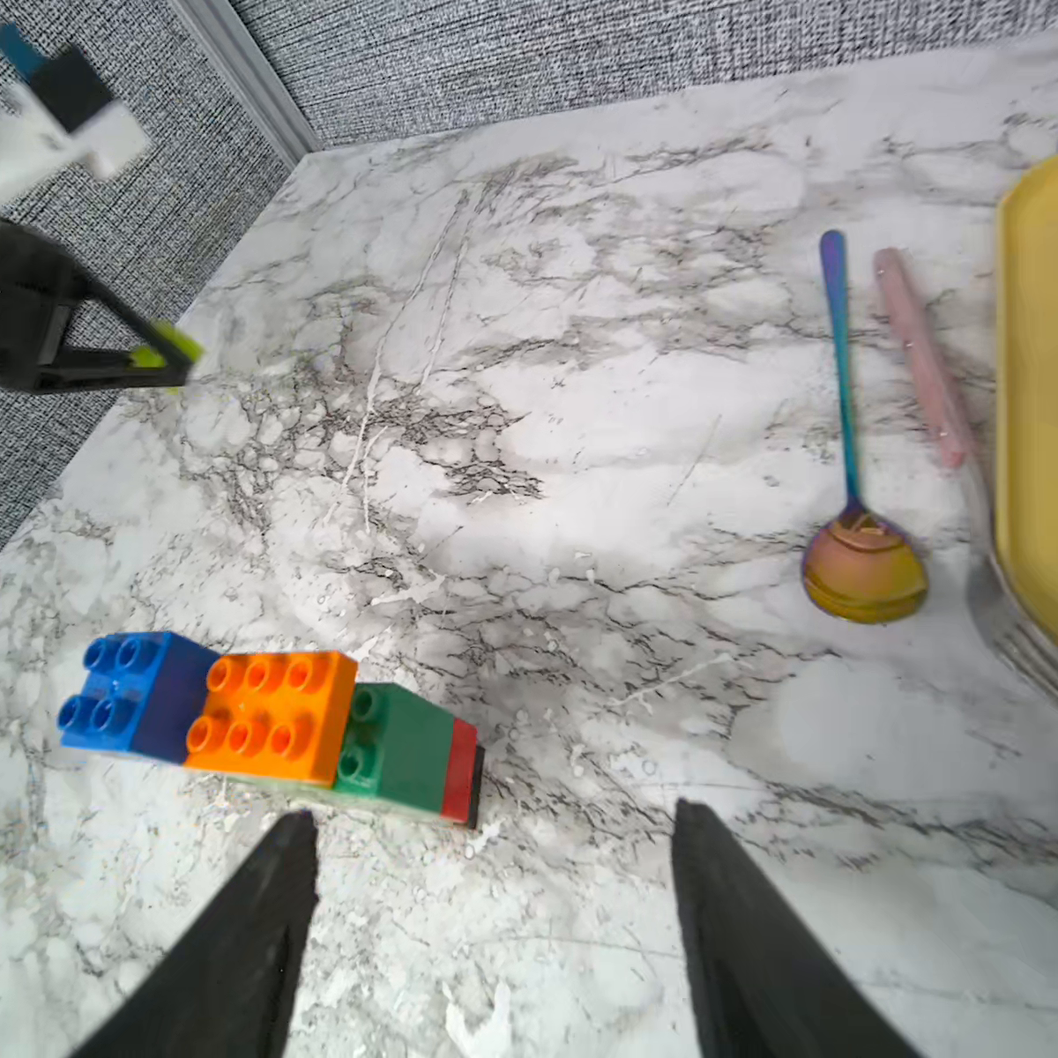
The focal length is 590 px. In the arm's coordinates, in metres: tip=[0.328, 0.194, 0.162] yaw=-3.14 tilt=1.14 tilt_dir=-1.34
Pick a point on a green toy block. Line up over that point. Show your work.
Green toy block: at (395, 755)
Where the gripper would land: (683, 915)
Gap right in the picture ≈ -0.064 m
Gap up in the picture ≈ 0.036 m
Picture right, in the arm's axes = (cos(yaw), sin(yaw)) = (cos(-3.14), sin(-3.14)) = (-1.000, -0.002)
Picture up, in the arm's axes = (-sin(yaw), cos(yaw)) = (0.002, -1.000)
Move = gap right * picture right + gap up * picture up = -0.064 * (-1.000, -0.002) + 0.036 * (0.002, -1.000) = (0.064, -0.036) m
Target = tip + move = (0.328, 0.194) + (0.064, -0.036) = (0.392, 0.158) m
Length of the move = sqrt(0.064^2 + (-0.036)^2) = 0.073 m
Lined up before moving (within 0.02 m)? 0.073 >= 0.02, so no
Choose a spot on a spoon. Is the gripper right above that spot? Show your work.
Spoon: at (865, 578)
Where the gripper would land: (683, 915)
Gap right in the picture ≈ 0.086 m
Gap up in the picture ≈ 0.094 m
Picture right, in the arm's axes = (cos(yaw), sin(yaw)) = (cos(-3.14), sin(-3.14)) = (-1.000, -0.002)
Picture up, in the arm's axes = (-sin(yaw), cos(yaw)) = (0.002, -1.000)
Move = gap right * picture right + gap up * picture up = 0.086 * (-1.000, -0.002) + 0.094 * (0.002, -1.000) = (-0.086, -0.094) m
Target = tip + move = (0.328, 0.194) + (-0.086, -0.094) = (0.242, 0.100) m
Length of the move = sqrt((-0.086)^2 + (-0.094)^2) = 0.127 m
Lined up (within 0.02 m)? 0.127 >= 0.02, so no
